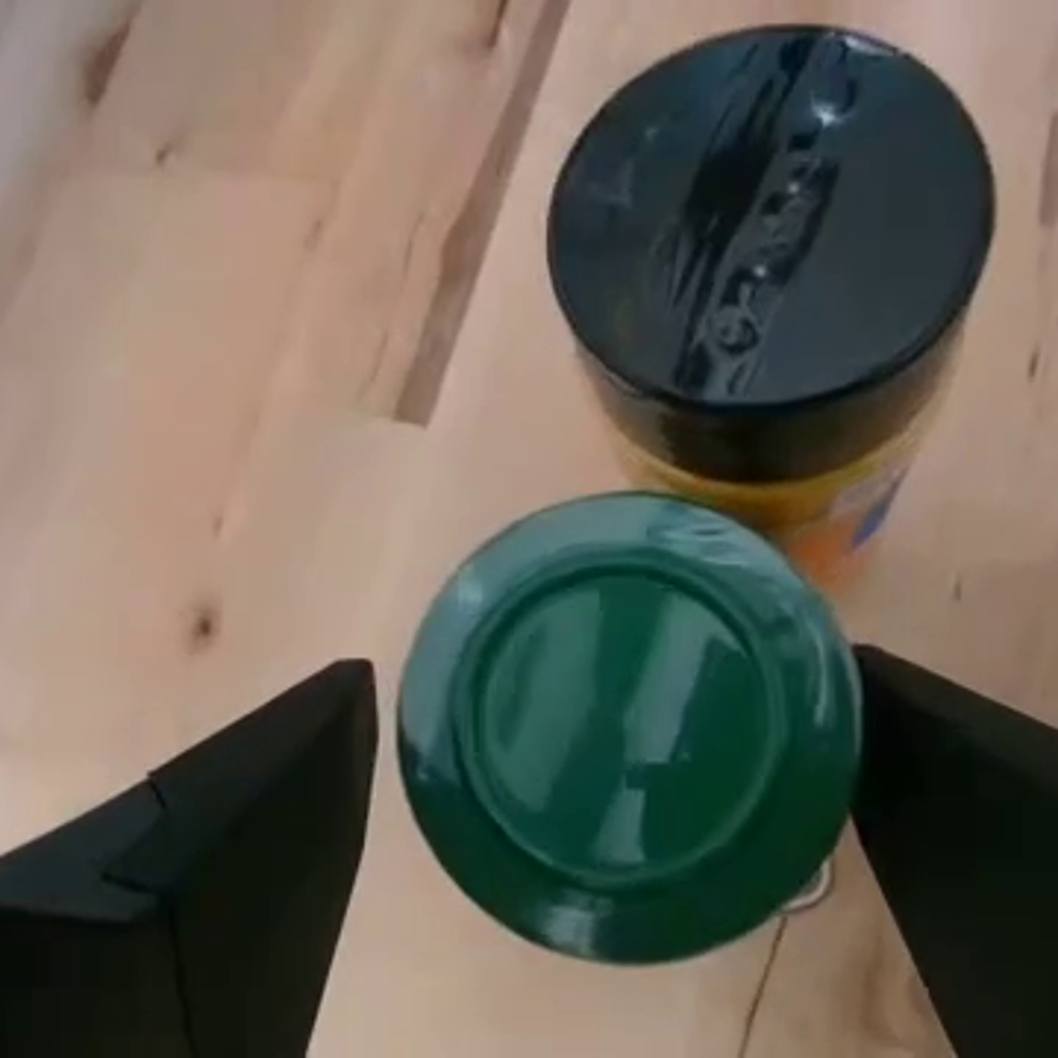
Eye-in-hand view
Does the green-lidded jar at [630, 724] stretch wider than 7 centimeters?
no
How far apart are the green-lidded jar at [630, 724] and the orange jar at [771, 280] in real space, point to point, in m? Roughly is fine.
It comes to 0.05 meters.
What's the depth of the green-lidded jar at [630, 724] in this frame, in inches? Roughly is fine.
Close to 4 inches.
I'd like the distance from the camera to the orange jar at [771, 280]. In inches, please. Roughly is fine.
About 4 inches.
